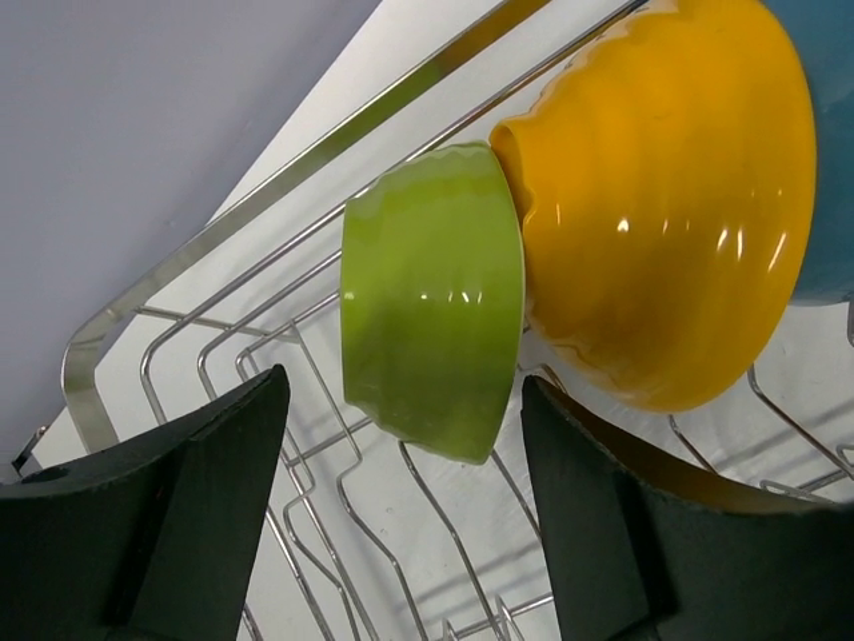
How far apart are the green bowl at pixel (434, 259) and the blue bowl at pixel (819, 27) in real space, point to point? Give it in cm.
10 cm
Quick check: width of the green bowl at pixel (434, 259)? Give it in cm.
5 cm
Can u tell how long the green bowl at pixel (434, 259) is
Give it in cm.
9 cm
